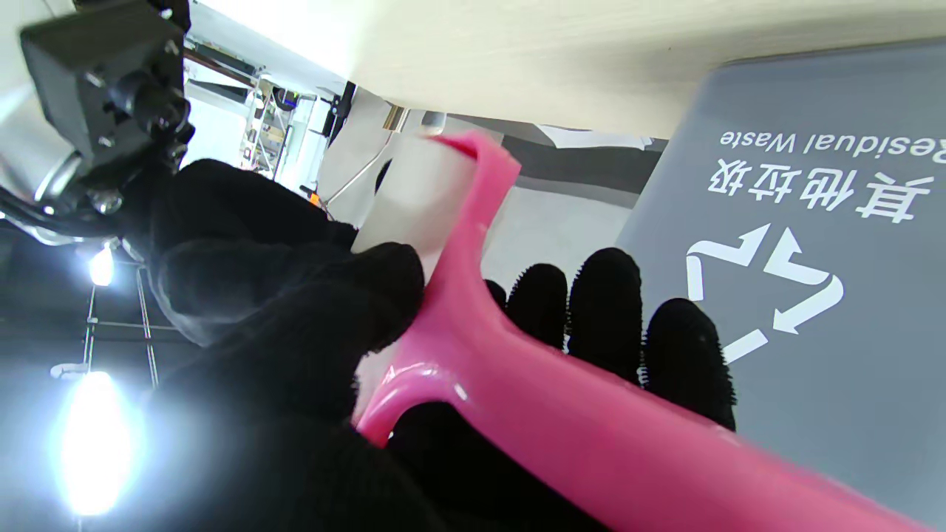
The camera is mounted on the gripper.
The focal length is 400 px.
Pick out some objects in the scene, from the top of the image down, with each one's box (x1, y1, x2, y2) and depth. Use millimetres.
- grey trash bin: [619, 42, 946, 528], 203 mm
- bright ceiling light: [61, 372, 132, 516], 2649 mm

